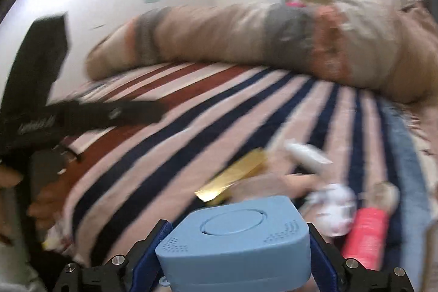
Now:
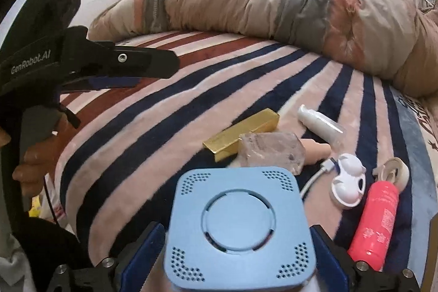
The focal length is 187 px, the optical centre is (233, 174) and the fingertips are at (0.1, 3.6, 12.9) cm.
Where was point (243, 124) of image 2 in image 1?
[234, 168]
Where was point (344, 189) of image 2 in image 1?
[331, 221]
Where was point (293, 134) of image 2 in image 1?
[281, 173]
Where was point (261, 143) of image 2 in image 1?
[250, 188]
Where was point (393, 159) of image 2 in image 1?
[378, 183]
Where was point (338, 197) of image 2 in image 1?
[325, 229]
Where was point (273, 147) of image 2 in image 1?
[261, 189]
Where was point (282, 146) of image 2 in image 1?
[271, 187]
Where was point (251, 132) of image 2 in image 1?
[241, 176]
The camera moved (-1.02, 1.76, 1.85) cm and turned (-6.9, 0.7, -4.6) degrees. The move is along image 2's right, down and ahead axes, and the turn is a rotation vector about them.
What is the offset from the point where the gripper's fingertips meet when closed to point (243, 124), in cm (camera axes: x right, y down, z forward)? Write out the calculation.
In image 1: (234, 168)
Lens distortion: small
Corrected for the turn = (234, 168) rotated by (6.9, -0.7, 4.6) degrees = (233, 145)
Shift in y = 145 − 124 = 21 px
Pixels from centre = 145 − 174 = -29 px
Depth = (focal length × move down − pixels from centre × move ahead) ÷ shift = (187 × 1.76 − (-29) × 1.85) ÷ 21 = (329.12 − (-53.65)) ÷ 21 = 382.77 ÷ 21 = 18.2 cm
Right of the camera = (x − centre x) × depth ÷ focal length = (243 − 233) × 18.2 ÷ 187 = 1.0 cm
Down from the camera = (y − centre y) × depth ÷ focal length = (124 − 174) × 18.2 ÷ 187 = -4.9 cm
Offset = (right, down, depth) − fingertips = (1.0, -4.9, 18.2) − (0.1, 3.6, 12.9) = (0.9, -8.5, 5.3) cm
Is that point where the fingertips would close? no
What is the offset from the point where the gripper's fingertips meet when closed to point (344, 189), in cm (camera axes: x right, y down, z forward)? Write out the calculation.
In image 1: (331, 221)
Lens distortion: too large to triangulate
Depth by eye ≈ 13.7 cm
Right of the camera ≈ 9.3 cm
Down from the camera ≈ 1.3 cm
Offset = (right, down, depth) − fingertips = (9.3, 1.3, 13.7) − (0.1, 3.6, 12.9) = (9.2, -2.3, 0.8) cm
Is that point where the fingertips would close? no
